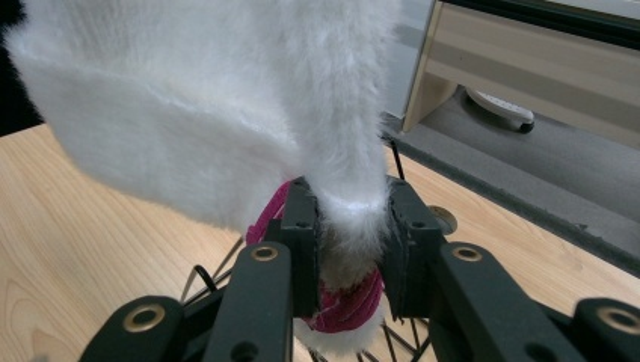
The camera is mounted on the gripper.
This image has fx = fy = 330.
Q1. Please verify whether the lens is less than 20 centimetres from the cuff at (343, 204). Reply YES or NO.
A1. YES

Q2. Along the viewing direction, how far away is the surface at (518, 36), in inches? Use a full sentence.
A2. The surface at (518, 36) appears at a camera distance of 44.0 inches.

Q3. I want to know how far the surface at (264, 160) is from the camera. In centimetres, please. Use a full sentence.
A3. The surface at (264, 160) lies at roughly 12.4 centimetres from the camera.

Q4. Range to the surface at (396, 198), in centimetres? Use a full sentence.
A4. The camera is separated from the surface at (396, 198) by 9.1 centimetres.

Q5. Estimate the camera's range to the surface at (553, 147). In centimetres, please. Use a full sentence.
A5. The camera sees the surface at (553, 147) at a depth of 156.6 centimetres.

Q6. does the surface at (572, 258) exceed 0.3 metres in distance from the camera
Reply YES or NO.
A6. YES

